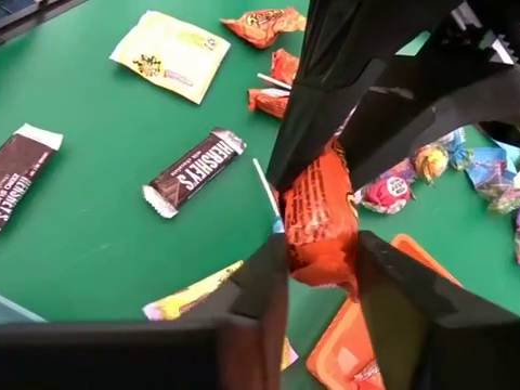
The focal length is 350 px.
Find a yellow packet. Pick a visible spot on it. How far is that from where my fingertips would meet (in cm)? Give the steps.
Where the fingertips would meet: at (317, 254), depth: about 10.9 cm
Yellow packet: at (168, 49), depth: about 30.6 cm
Forward = object depth - fingertip depth = 30.6 - 10.9 = 19.7 cm
Right of the fingertips: about -11.1 cm
Down from the fingertips: about -14.5 cm
Total distance = sqrt(forward^2 + right^2 + down^2) = sqrt(19.7^2 + (-11.1)^2 + (-14.5)^2) = 26.9 cm
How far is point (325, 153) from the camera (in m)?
0.12
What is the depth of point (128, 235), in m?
0.24
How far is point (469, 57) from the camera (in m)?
0.12
